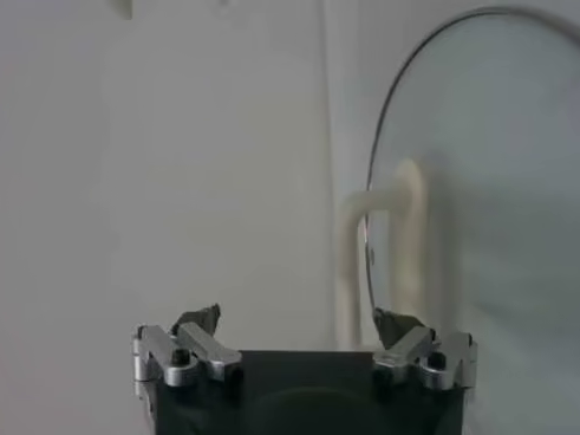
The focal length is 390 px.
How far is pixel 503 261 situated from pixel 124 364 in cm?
51.8

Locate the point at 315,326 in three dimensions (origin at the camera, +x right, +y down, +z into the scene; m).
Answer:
(0.036, 0.152, 0.543)

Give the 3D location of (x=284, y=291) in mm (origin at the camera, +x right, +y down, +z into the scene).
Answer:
(-8, 101, 533)

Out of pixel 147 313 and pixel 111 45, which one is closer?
pixel 111 45

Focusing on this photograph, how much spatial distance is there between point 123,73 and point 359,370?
465 millimetres

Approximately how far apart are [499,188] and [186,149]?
393mm

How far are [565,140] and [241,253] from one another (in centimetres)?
41.7

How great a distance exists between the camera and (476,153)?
0.204 m

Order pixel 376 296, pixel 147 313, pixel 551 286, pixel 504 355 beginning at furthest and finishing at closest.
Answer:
pixel 147 313 → pixel 376 296 → pixel 504 355 → pixel 551 286

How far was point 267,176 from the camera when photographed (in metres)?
0.507

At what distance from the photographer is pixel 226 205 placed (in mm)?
510

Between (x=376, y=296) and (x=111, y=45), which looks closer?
(x=376, y=296)

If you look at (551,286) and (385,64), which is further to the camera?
(385,64)

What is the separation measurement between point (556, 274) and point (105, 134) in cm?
49.2

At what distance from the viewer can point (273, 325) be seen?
1.772 feet

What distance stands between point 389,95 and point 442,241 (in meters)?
0.121

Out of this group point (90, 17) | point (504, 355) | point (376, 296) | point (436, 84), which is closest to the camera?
point (504, 355)

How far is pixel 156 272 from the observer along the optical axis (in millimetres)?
520

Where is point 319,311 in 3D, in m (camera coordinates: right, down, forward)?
(0.041, 0.130, 0.540)

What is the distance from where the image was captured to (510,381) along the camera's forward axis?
0.632 feet

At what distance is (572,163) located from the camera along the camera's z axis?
14.8 centimetres

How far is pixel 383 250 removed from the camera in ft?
1.054

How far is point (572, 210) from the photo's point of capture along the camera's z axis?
150 mm
